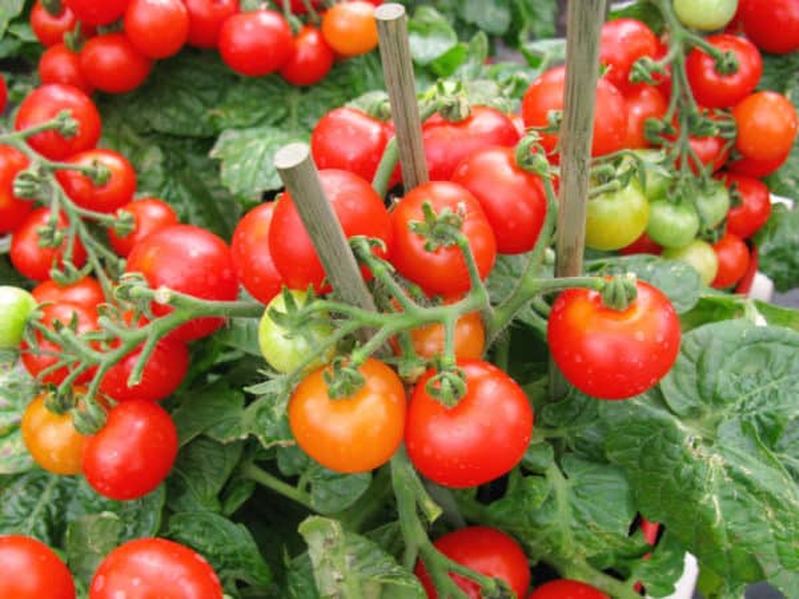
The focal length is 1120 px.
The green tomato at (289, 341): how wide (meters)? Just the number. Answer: 0.019
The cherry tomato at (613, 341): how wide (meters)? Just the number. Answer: 0.033
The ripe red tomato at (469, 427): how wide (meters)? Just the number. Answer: 0.032
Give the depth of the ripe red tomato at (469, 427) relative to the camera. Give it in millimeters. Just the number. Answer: 272
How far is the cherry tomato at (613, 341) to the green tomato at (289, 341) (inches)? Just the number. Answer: 3.2
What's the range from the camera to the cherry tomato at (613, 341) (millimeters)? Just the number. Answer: 283
